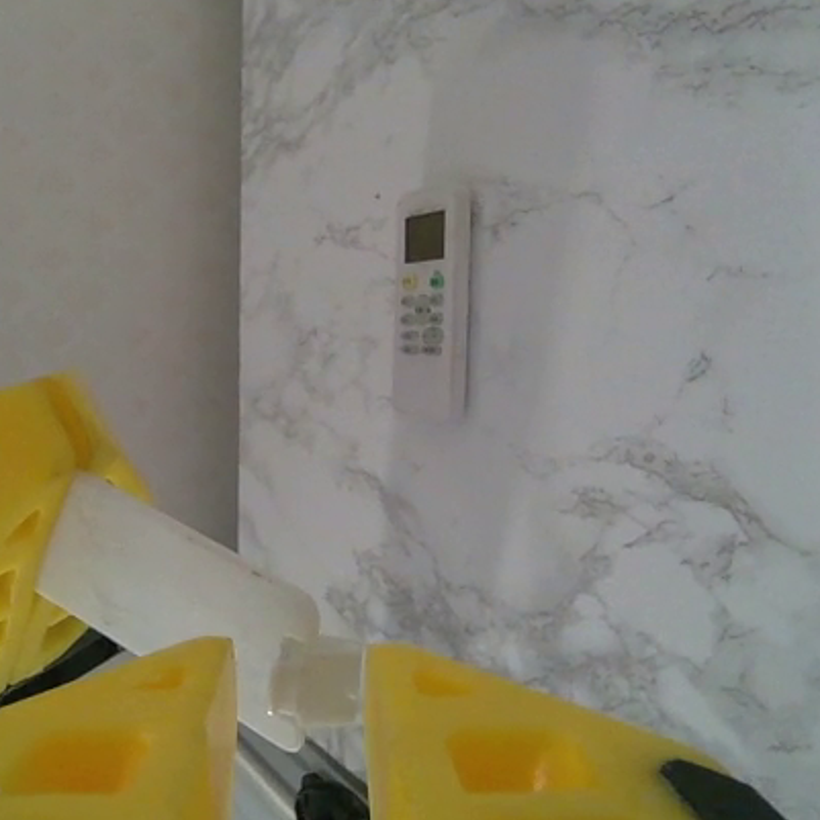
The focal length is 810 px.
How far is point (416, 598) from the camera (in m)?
0.486
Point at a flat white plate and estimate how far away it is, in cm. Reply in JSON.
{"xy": [164, 567], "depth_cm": 11.1}
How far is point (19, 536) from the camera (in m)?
0.115
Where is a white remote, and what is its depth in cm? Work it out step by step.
Location: (432, 301)
Opposite edges: (430, 416), (434, 191)
Size in the image = sqrt((434 - 430)^2 + (416 - 191)^2) = 225 px
Real size ≈ 12.5 cm
Depth = focal length * real size / size in the image = 810 * 12.5 / 225 = 45.0 cm
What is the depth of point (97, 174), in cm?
73.2
